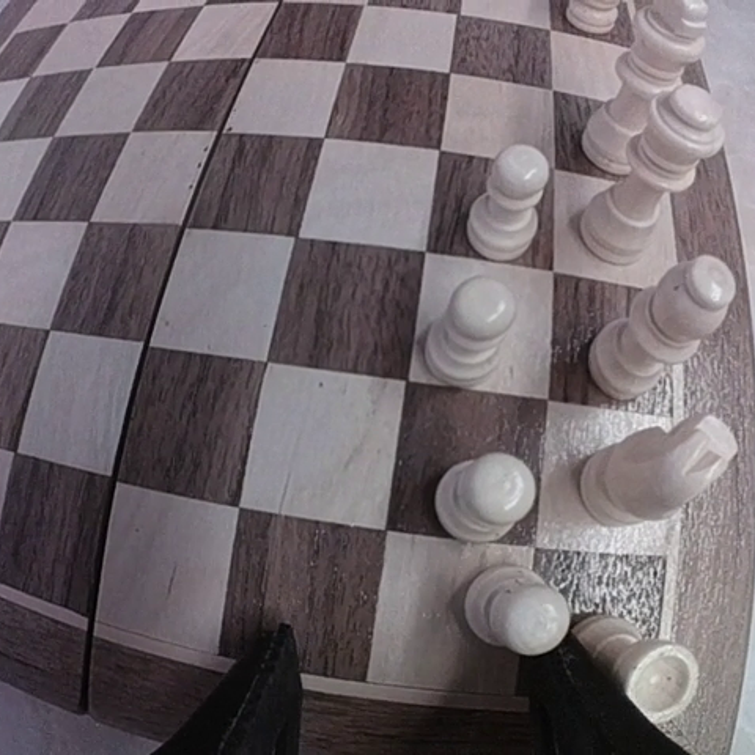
With the gripper as reference, the knight sits to the right.
Looking down the gripper's axis, the fingertips are behind the bishop by 21 mm.
In the tool frame, the cream pawn is offset from the fingertips by 15 mm to the right, 20 mm up and 7 mm back.
The cream rook is located 42 mm from the end effector's fingertips.
